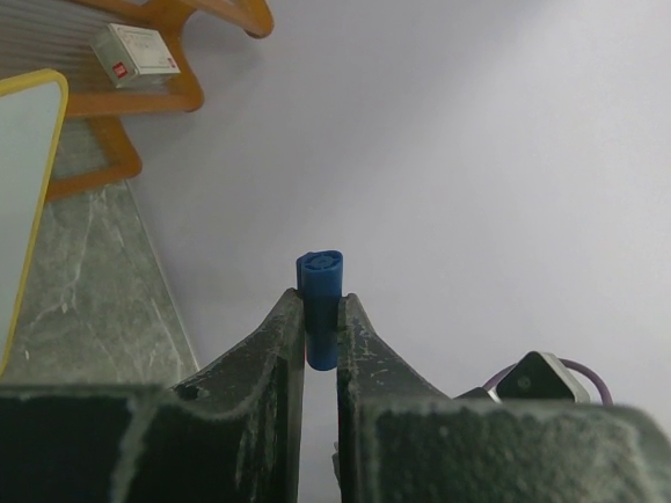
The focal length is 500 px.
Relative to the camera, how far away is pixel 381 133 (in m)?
0.721

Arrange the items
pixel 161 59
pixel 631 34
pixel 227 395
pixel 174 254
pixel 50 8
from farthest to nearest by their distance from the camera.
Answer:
pixel 174 254 → pixel 631 34 → pixel 161 59 → pixel 50 8 → pixel 227 395

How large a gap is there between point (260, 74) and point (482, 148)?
1.151 ft

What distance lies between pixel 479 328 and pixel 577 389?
0.401 metres

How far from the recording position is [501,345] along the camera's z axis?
693 millimetres

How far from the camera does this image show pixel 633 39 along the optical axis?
642 mm

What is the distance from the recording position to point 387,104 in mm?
718

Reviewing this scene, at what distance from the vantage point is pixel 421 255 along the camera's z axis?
714mm

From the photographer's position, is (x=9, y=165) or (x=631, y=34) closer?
(x=9, y=165)

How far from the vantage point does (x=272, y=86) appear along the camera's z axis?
2.479 feet

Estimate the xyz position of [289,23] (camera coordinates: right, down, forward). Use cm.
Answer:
(-6.9, -34.3, 74.7)

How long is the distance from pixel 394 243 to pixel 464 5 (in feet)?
1.144

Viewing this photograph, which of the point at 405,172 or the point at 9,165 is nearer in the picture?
the point at 9,165

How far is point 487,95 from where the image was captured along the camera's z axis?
68.6 cm

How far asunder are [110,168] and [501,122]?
549mm

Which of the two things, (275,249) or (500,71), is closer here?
(500,71)

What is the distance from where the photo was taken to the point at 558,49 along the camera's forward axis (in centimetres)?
66.3

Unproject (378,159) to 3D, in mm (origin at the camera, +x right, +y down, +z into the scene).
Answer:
(63, -133, 723)

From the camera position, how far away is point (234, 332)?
0.782m

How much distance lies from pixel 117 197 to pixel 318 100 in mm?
323

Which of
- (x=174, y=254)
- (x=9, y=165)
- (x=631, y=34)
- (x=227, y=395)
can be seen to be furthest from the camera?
(x=174, y=254)

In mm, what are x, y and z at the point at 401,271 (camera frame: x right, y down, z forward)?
(96, 29, 721)

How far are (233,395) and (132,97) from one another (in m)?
0.535
